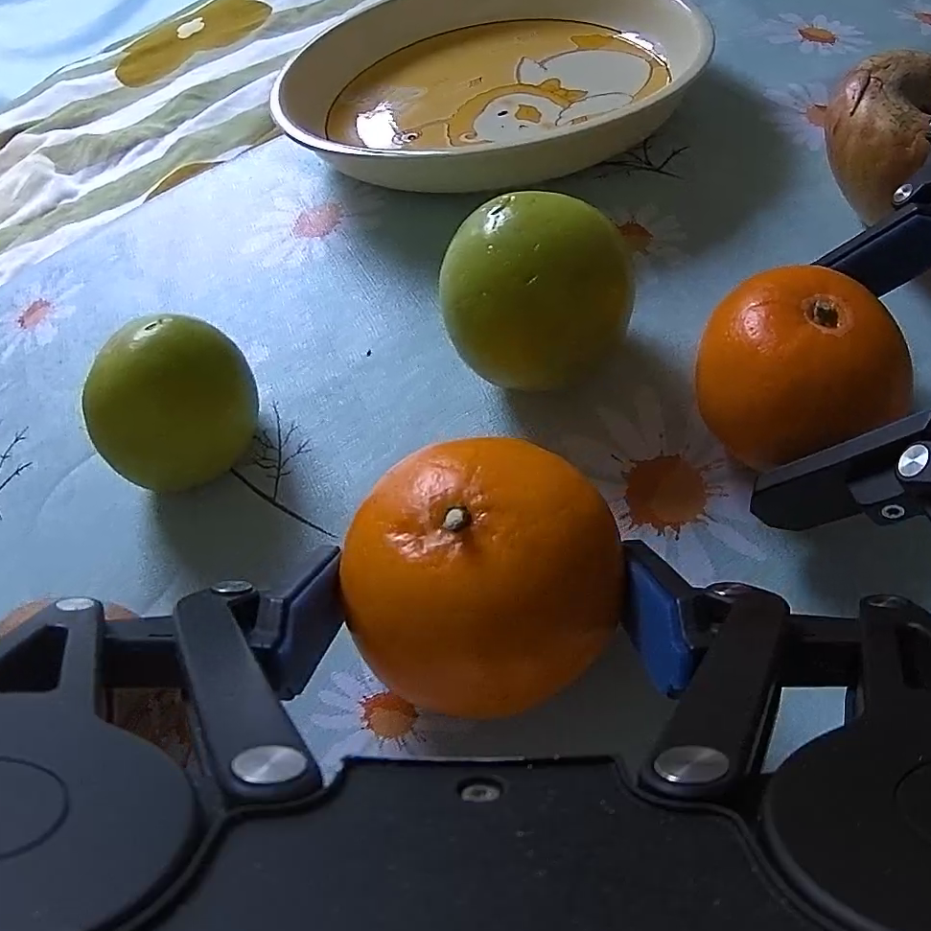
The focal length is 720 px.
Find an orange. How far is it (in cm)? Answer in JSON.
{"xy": [483, 573], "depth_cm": 12.2}
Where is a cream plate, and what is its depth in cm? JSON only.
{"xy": [500, 81], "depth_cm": 32.2}
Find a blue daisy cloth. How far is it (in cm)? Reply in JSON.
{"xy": [313, 267], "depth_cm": 26.7}
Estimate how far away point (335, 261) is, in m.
0.27
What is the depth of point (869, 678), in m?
0.07
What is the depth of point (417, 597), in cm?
12.3
